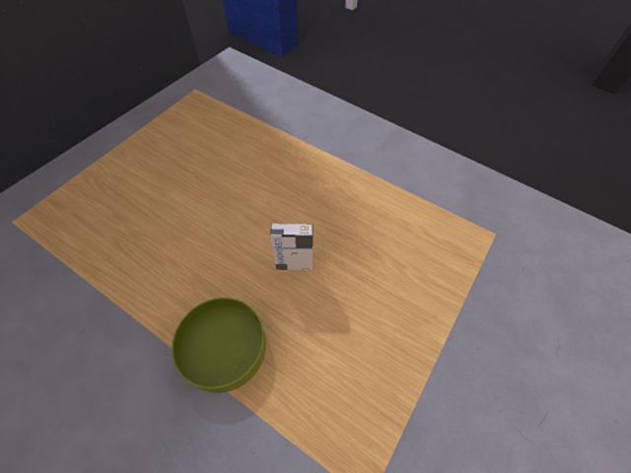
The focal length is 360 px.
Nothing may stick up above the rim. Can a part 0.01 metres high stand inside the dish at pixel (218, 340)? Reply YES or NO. YES
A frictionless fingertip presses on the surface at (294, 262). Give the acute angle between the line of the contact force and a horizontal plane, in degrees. 0
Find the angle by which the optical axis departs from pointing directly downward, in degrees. 32
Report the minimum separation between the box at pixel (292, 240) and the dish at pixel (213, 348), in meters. 0.06
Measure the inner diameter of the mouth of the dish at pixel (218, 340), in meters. 0.09
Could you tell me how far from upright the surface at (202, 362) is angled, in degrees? 90
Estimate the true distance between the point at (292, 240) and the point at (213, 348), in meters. 0.14
